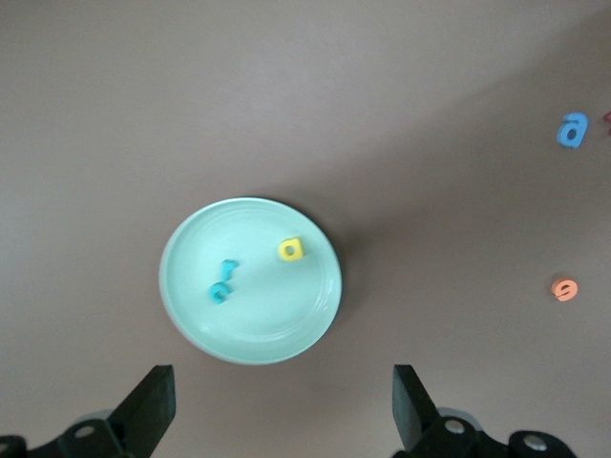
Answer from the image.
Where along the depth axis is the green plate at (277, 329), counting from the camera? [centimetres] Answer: 43.8 cm
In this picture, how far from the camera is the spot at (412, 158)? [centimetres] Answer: 39.2 cm
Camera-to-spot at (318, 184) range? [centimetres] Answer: 40.0 cm
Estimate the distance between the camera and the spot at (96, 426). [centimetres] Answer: 10.6 cm
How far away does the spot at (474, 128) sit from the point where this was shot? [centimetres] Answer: 38.4 cm
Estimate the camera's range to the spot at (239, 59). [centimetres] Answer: 36.7 cm
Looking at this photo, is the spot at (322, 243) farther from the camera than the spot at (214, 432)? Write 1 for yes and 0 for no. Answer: 0
